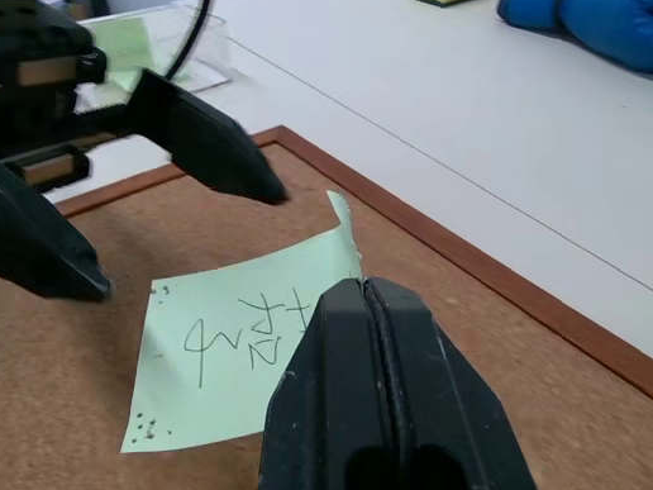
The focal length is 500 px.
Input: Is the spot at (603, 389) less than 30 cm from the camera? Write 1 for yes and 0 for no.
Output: 1
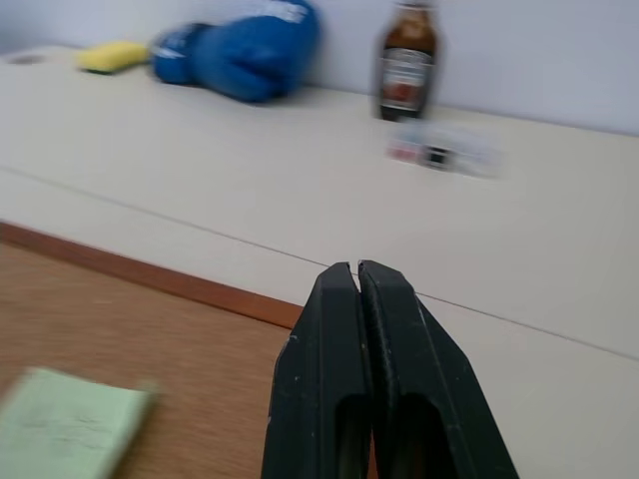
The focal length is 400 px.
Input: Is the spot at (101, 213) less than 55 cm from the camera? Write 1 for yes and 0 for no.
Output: 1
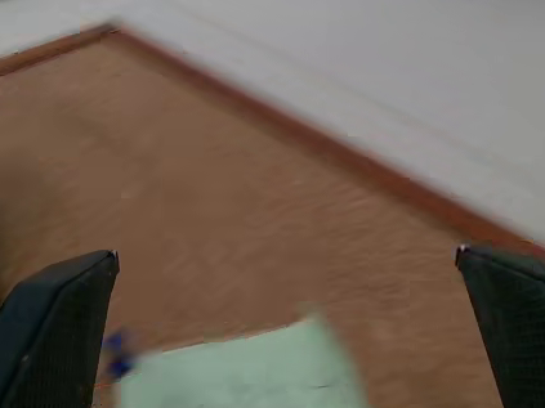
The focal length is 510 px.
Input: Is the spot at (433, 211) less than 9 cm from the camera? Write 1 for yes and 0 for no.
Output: 0
